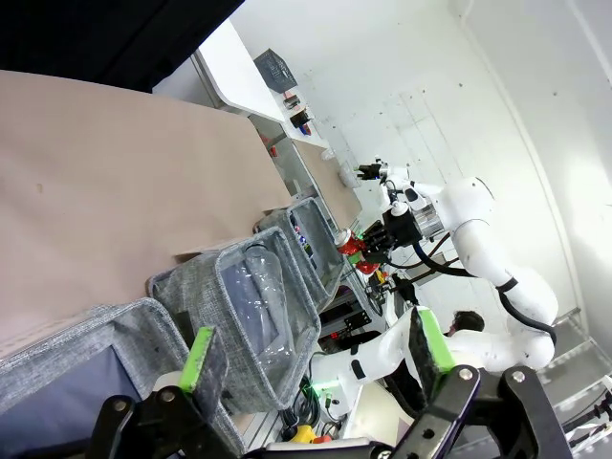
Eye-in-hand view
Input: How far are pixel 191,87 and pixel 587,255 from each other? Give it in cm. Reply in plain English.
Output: Close to 318 cm.
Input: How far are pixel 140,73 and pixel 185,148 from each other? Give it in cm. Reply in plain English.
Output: Close to 19 cm.
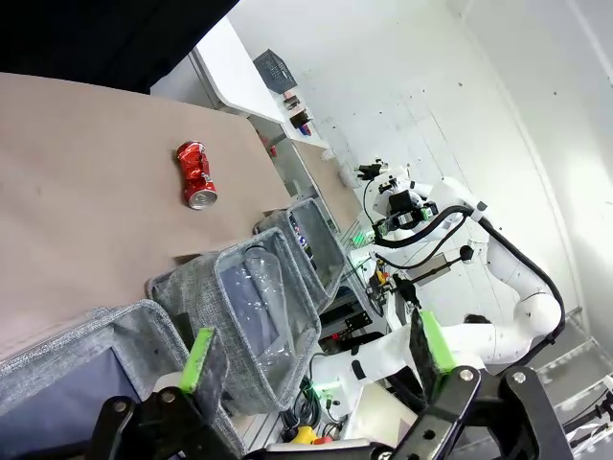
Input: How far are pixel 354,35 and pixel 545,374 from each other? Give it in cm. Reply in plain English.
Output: Close to 368 cm.
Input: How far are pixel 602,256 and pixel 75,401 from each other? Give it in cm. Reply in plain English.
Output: Close to 321 cm.
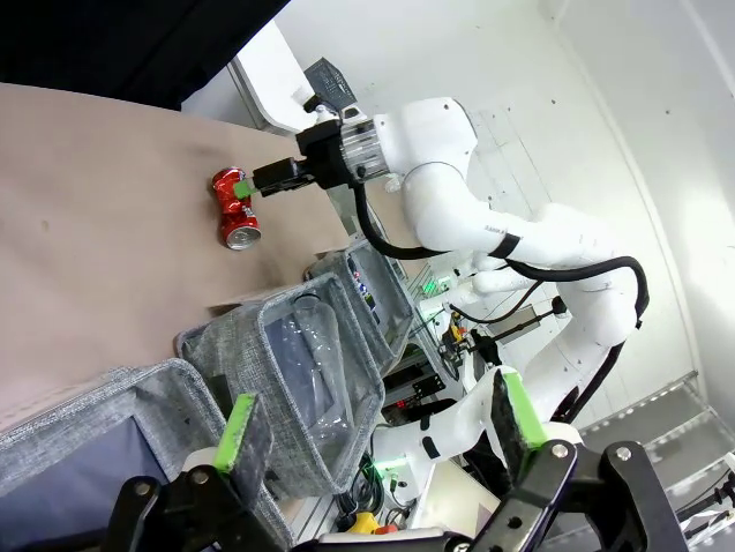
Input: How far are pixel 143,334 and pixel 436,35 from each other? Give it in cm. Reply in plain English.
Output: Close to 326 cm.
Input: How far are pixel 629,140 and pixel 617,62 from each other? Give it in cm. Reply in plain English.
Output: Close to 62 cm.
